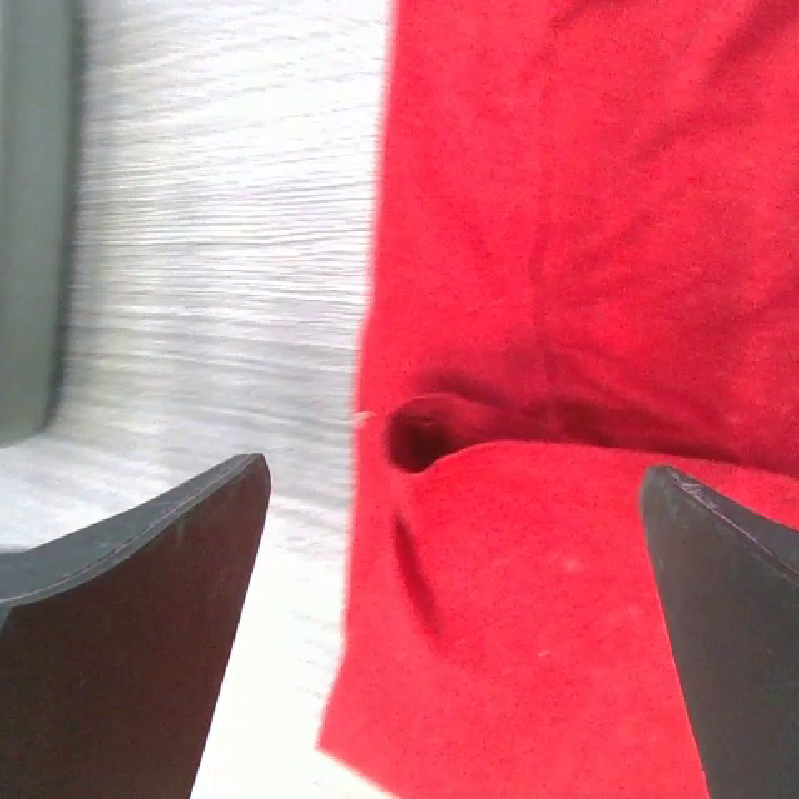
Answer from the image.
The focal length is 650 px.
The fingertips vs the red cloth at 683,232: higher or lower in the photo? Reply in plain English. In the photo, the fingertips appear lower than the red cloth at 683,232.
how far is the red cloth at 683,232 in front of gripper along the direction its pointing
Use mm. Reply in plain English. Measured along the approach axis, the fingertips are short of the red cloth at 683,232 by 118 mm.
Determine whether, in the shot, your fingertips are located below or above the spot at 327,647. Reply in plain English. In the shot, the fingertips are above the spot at 327,647.
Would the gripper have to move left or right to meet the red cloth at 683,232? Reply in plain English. Compared with the jaws, the red cloth at 683,232 is off to the right.
